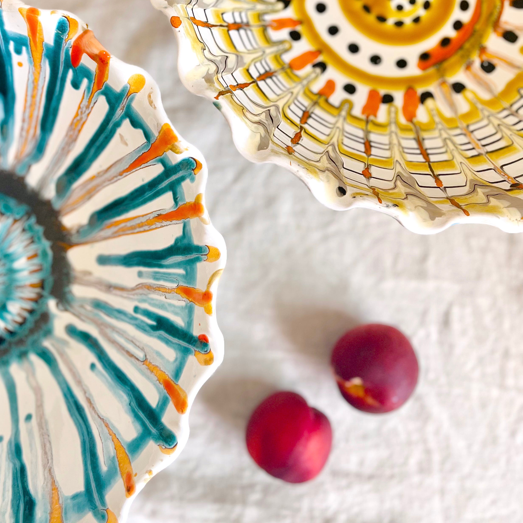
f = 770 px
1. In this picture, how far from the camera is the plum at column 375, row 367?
18.7 inches.
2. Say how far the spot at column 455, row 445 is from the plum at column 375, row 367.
3.6 inches.
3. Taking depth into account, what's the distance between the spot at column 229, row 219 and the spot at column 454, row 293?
6.1 inches.
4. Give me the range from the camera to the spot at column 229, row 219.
20.1 inches.
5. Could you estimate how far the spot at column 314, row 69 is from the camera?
19.7 inches.
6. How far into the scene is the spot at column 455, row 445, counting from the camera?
20.0 inches.
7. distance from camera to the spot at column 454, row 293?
20.1 inches.
